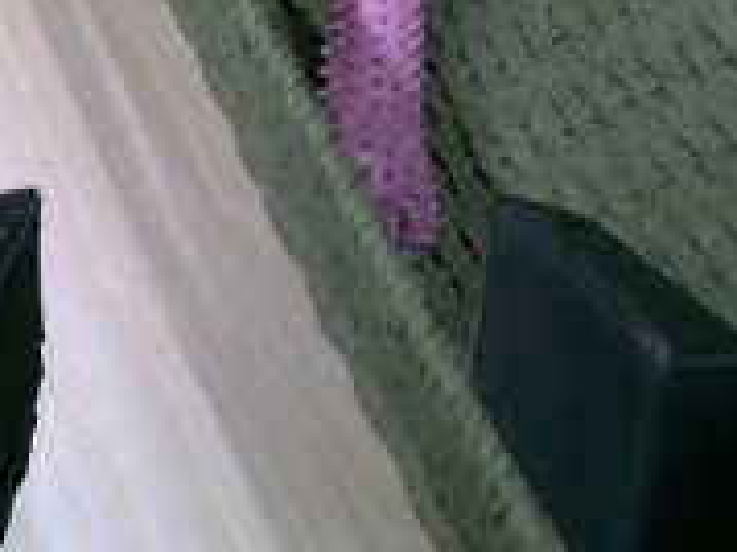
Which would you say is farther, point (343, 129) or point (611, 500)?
point (343, 129)

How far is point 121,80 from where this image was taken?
281mm

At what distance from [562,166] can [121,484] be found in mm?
156

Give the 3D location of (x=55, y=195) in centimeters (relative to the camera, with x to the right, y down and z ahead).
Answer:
(-9.9, -2.5, 27.3)

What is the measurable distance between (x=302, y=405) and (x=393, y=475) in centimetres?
3.1

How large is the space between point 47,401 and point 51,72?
109mm

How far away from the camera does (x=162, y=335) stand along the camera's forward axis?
265mm

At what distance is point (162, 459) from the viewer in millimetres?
258

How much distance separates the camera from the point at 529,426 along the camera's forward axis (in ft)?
0.32

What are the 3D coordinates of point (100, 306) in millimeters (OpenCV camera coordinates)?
(-81, 10, 266)

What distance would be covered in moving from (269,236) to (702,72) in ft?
0.44

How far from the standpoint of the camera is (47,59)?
0.927ft

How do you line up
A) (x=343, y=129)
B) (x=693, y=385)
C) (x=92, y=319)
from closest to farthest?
(x=693, y=385) < (x=343, y=129) < (x=92, y=319)

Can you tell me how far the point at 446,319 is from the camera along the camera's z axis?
0.26 metres

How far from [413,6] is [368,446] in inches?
4.75

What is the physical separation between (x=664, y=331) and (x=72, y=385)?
215mm

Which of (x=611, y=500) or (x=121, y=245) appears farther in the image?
(x=121, y=245)

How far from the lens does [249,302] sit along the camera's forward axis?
10.52 inches

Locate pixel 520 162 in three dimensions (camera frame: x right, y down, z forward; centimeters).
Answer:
(4.3, -3.3, 27.3)

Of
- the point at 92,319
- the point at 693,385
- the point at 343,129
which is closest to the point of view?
the point at 693,385

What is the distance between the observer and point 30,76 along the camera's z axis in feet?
0.92

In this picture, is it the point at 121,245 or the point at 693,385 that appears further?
the point at 121,245

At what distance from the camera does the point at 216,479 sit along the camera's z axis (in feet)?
0.84
